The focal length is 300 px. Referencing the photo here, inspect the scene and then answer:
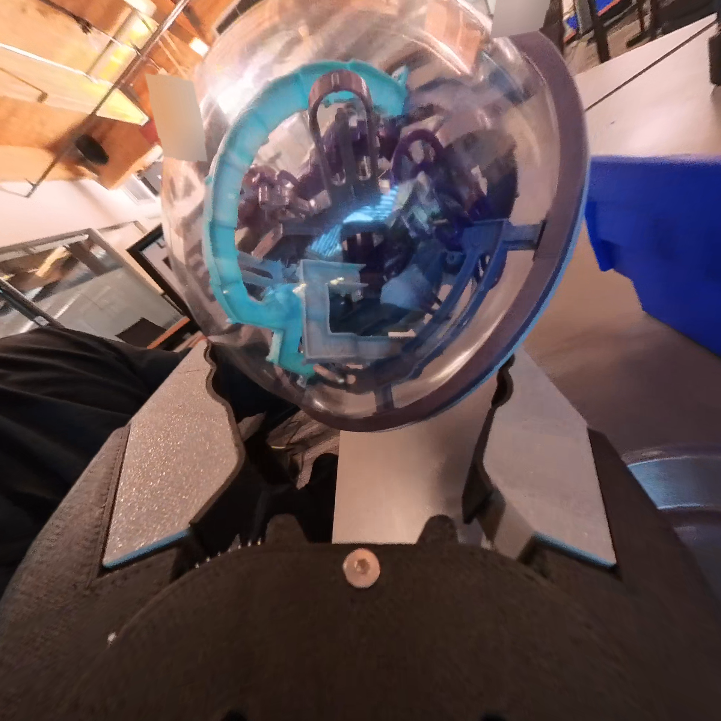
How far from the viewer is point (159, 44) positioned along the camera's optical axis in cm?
344.0

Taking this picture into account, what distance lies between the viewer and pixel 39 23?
8.959 ft

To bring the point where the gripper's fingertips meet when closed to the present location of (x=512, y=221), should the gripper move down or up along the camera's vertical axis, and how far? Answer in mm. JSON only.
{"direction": "up", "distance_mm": 25}

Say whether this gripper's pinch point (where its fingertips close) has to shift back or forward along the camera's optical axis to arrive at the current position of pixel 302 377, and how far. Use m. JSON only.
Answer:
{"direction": "back", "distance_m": 0.044}

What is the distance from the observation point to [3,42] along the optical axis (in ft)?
8.747

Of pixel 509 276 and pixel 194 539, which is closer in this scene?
pixel 194 539

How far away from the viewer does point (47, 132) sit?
3762 mm

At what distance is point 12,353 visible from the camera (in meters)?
0.322

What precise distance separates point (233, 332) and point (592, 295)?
24.0cm

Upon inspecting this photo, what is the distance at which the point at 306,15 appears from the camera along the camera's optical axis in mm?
96

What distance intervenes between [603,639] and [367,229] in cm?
10.1

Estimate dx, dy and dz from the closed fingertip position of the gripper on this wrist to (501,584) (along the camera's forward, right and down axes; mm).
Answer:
(-105, 23, 50)

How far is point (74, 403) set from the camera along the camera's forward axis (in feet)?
0.997

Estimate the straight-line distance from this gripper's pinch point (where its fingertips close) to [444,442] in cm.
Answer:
9.8

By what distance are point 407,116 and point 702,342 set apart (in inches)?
6.81

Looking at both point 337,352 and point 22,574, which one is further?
point 337,352

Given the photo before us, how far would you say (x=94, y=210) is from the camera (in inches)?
171.02

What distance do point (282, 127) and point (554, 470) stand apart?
0.123m

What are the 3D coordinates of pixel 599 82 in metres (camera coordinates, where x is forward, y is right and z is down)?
(0.638, 0.504, -0.586)

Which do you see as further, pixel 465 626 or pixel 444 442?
pixel 444 442

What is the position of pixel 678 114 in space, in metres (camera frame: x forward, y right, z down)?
(0.342, 0.359, -0.278)

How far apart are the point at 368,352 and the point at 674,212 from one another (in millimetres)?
124

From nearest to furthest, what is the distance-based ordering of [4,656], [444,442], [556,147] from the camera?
[4,656], [556,147], [444,442]

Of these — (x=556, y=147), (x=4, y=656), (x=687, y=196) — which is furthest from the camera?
(x=687, y=196)

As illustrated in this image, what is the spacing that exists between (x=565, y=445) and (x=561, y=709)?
0.174 feet

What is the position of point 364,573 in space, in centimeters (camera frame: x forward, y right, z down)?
(5.2, 0.1, 3.7)

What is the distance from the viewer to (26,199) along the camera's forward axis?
11.791 ft
